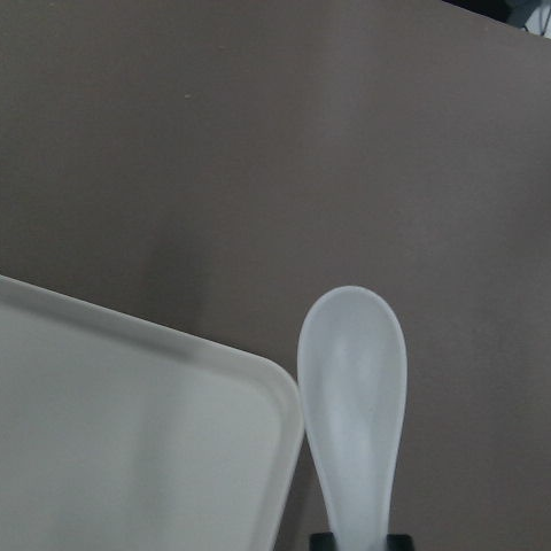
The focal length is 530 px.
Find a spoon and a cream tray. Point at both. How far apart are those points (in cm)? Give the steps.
Spoon: at (354, 414), depth ~ 19.8 cm
Cream tray: at (103, 436), depth ~ 27.1 cm
Gap across the image ~ 12.6 cm
Depth gap = 27.1 - 19.8 = 7.3 cm
Total distance = sqrt(gap across the image**2 + depth gap**2) = sqrt(12.6**2 + 7.3**2) = 14.6 cm
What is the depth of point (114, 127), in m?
0.352
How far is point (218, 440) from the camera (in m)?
0.284
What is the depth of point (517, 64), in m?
0.485
